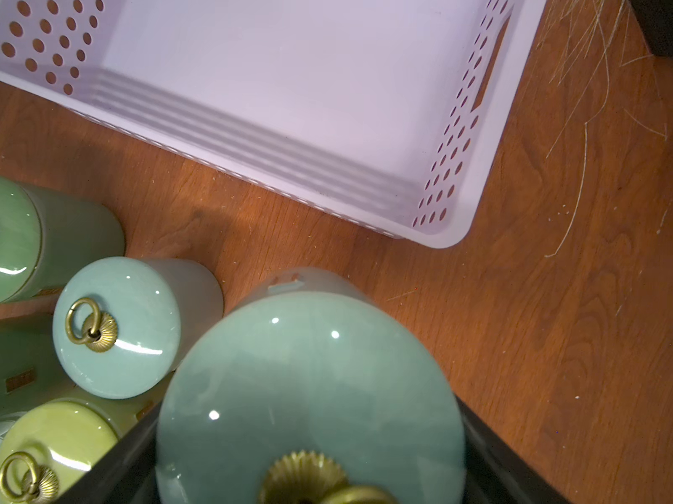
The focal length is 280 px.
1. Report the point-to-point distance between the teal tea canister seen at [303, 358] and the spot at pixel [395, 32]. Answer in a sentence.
They're about 28.1 centimeters apart.
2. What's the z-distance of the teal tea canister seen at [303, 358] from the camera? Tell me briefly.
6.5 centimeters.
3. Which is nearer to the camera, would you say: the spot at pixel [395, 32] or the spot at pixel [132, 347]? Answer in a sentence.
The spot at pixel [132, 347] is nearer the lens.
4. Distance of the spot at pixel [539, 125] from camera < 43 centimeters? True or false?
True
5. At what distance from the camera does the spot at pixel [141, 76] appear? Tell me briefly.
Roughly 23.7 centimeters from the viewpoint.
